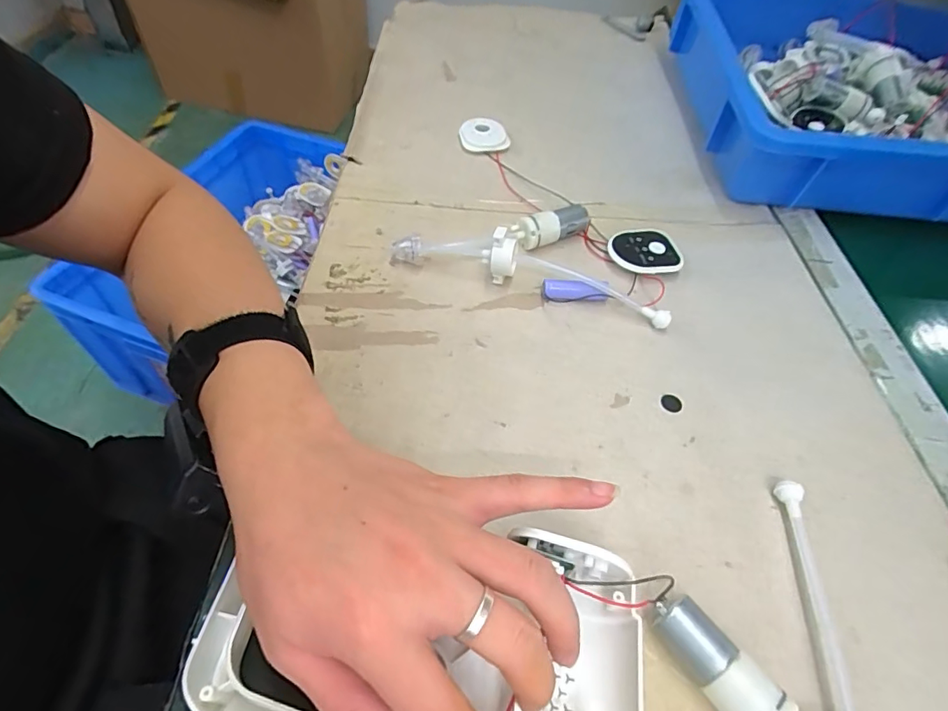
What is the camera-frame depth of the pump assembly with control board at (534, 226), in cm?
43.1
